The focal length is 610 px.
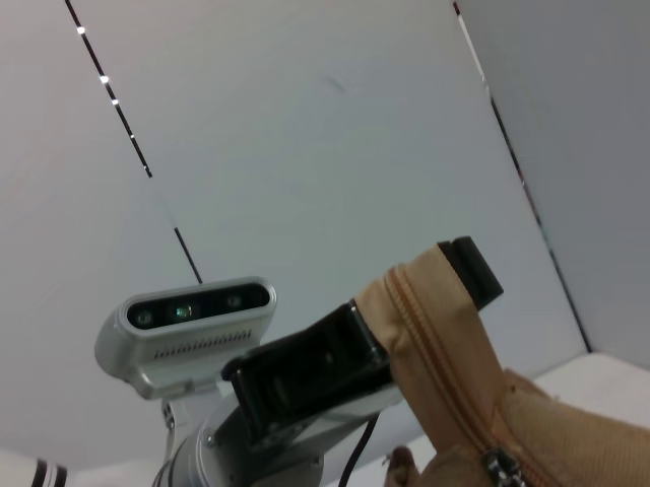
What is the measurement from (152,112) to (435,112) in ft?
1.11

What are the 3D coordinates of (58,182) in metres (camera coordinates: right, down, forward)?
(-0.315, -0.073, 0.716)

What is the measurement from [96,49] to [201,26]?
12.0 cm

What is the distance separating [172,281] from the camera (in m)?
0.75

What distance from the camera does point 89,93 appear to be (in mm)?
706

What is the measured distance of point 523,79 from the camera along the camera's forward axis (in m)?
0.70

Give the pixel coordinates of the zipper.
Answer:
(432,340)

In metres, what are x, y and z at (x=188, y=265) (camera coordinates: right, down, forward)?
(-0.174, 0.025, 0.748)

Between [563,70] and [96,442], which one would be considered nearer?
[563,70]

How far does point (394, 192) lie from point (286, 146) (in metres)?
0.15

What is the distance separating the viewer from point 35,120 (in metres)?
0.70

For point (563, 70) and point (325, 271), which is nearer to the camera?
point (563, 70)

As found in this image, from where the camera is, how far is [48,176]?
2.341ft

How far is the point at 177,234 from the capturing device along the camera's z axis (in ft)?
2.43

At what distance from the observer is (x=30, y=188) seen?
0.71 m

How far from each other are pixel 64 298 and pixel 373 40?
480 millimetres

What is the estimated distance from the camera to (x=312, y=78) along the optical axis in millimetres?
737
